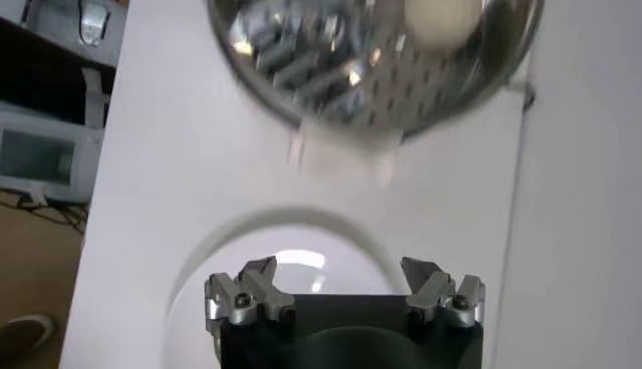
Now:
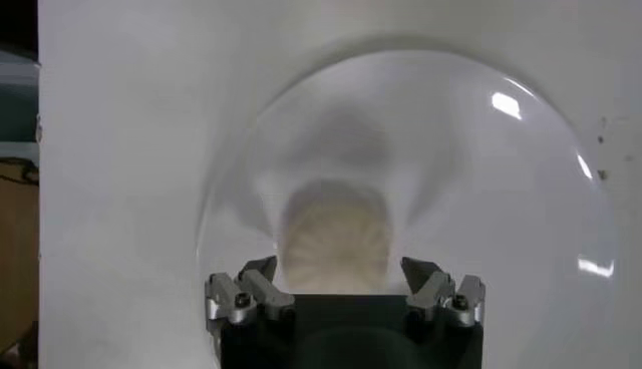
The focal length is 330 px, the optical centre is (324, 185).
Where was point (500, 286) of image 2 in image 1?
hidden
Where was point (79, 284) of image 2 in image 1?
[93, 324]
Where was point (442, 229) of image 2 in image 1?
hidden
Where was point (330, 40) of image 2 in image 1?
[264, 197]
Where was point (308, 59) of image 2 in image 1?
[250, 207]
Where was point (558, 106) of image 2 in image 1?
[392, 246]
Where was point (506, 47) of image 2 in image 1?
[365, 210]
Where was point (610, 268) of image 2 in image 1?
hidden
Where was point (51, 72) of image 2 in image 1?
[99, 199]
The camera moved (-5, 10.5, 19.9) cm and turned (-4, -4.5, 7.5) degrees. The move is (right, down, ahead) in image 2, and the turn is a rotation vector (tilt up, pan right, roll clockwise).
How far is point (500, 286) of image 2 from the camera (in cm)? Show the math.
In image 1: hidden, so can't triangulate
Depth by eye ≈ 26.9 cm
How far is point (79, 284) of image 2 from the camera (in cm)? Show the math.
In image 1: (93, 324)
Lens distortion: small
Without the rotation = (93, 324) rotated by (4, 4.5, -7.5) degrees = (152, 317)
Shift in x = 152 - 79 = 73 px
Pixels from centre = 152 - 324 = -172 px
Depth = (focal length * move right - pixels from centre * move ahead) / shift = (330 * (-5) - (-172) * 19.9) / 73 = (-1650 - (-3422.8)) / 73 = 1772.8 / 73 = 24.3 cm
